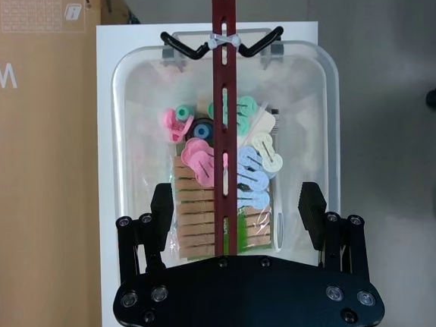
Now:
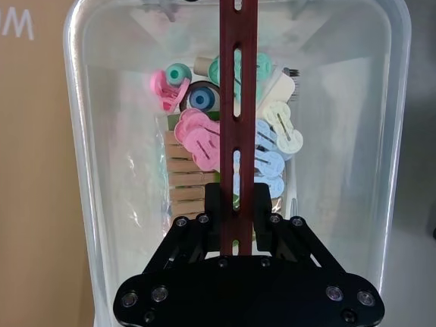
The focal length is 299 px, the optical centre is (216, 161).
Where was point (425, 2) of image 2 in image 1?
out of view
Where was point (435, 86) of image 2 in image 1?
[408, 73]
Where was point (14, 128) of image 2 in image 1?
[8, 169]
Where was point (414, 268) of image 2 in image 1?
[429, 255]
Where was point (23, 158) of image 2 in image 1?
[19, 195]
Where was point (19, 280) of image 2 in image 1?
[28, 314]
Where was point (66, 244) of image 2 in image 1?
[69, 271]
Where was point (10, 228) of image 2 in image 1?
[15, 264]
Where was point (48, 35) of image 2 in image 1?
[30, 81]
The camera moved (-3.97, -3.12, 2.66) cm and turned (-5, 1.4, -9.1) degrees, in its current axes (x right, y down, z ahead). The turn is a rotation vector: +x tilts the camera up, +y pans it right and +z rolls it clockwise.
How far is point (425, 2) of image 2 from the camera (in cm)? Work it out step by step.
Same point in image 1: out of view, so can't triangulate
Depth by eye ≈ 82.8 cm
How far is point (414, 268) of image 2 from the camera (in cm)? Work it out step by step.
Same point in image 1: (429, 255)
Lens distortion: small
Corrected for the turn = (429, 255) rotated by (5, -1.4, 9.1) degrees = (398, 256)
Disparity in x = 398 − 414 = -16 px
Pixels from centre = 398 − 216 = 182 px
Depth = (focal length × move right − pixels from centre × move ahead) / disparity = (299 × (-3.97) − 182 × 2.66) / (-16) = (-1187.03 − 484.12) / (-16) = -1671.15 / (-16) = 104.4 cm
